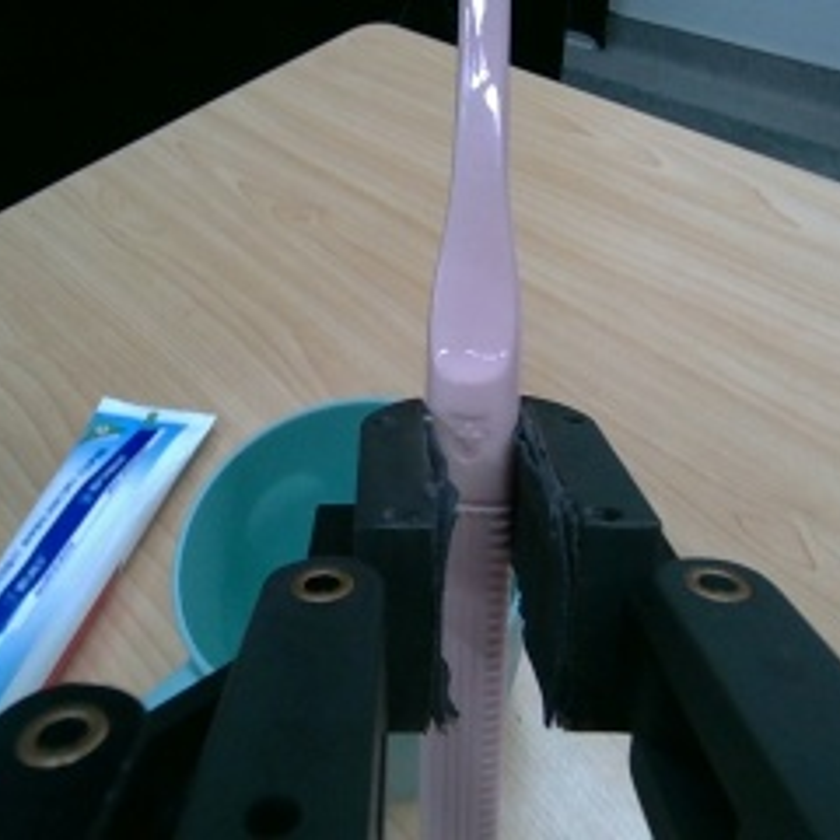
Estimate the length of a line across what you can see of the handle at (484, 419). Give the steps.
True size ≈ 1.1 cm
Endpoints: (428, 419), (516, 420)
Size in the image = √((516 - 428)² + (420 - 419)²) = 88 px
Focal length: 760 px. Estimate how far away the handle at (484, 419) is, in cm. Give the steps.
Depth = focal length × true size / size in the image = 760 × 1.1 / 88 = 9.5 cm
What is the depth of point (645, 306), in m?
0.36
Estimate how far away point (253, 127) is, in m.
0.51
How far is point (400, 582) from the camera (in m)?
0.07
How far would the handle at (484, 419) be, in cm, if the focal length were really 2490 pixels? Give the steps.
Depth = focal length × true size / size in the image = 2490 × 1.1 / 88 = 31.1 cm
